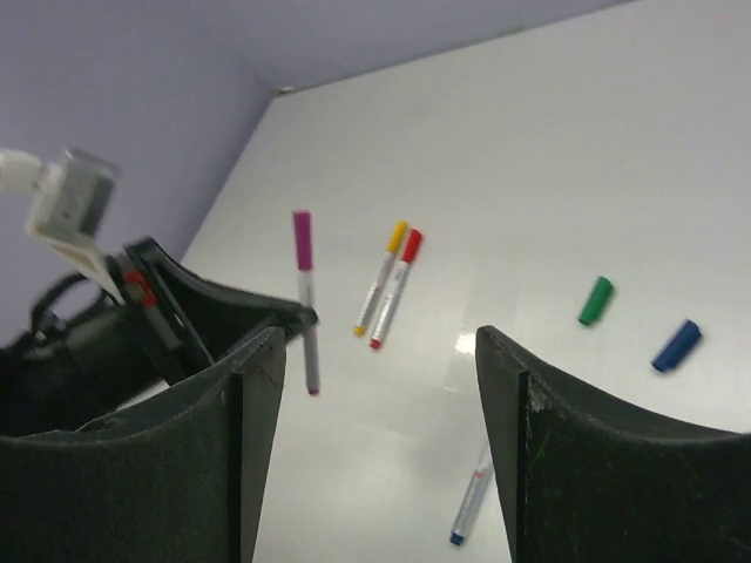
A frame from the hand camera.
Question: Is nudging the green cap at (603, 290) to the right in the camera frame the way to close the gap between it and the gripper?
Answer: No

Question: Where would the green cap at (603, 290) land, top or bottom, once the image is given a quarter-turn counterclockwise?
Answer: Top

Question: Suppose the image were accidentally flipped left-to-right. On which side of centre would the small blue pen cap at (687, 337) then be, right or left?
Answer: Left

